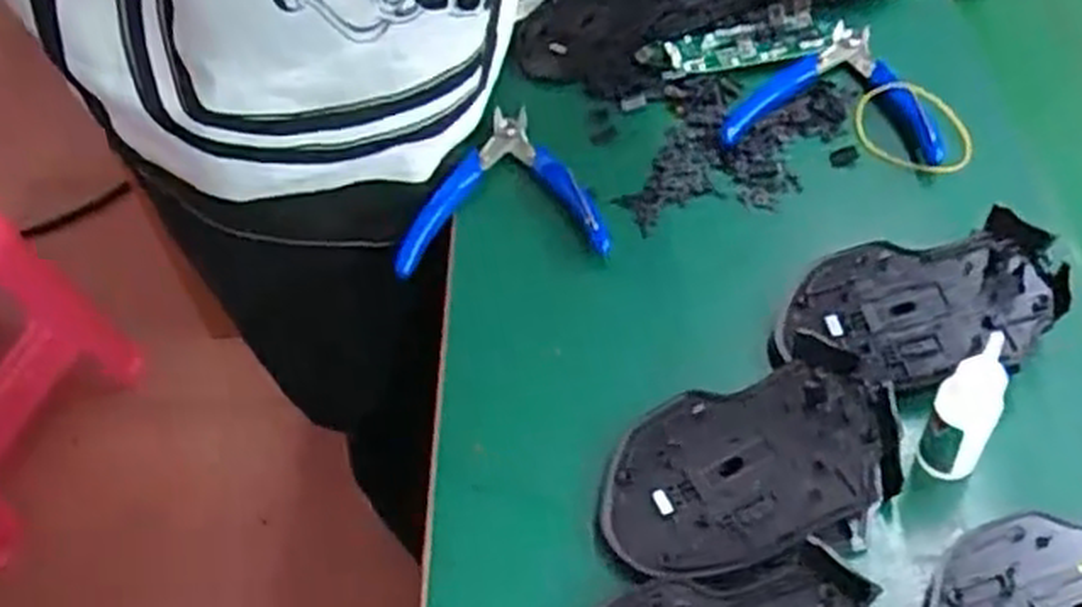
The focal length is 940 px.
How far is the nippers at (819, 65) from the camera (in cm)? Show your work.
Edges: (720, 130), (945, 153)
Actual size ≈ 12.5 cm
Size in pixels = √((945 - 720)² + (153 - 130)²) = 226 px
Distance from the camera = focal length · actual size / size in pixels = 940 · 12.5 / 226 = 52.0 cm
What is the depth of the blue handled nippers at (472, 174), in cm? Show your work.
Edges: (398, 246), (611, 246)
Actual size ≈ 11.4 cm
Size in pixels = 611 - 398 = 213 px
Distance from the camera = focal length · actual size / size in pixels = 940 · 11.4 / 213 = 50.3 cm
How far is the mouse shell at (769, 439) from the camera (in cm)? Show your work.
Edges: (603, 539), (890, 388)
Actual size ≈ 12.7 cm
Size in pixels = √((890 - 603)² + (539 - 388)²) = 324 px
Distance from the camera = focal length · actual size / size in pixels = 940 · 12.7 / 324 = 36.8 cm
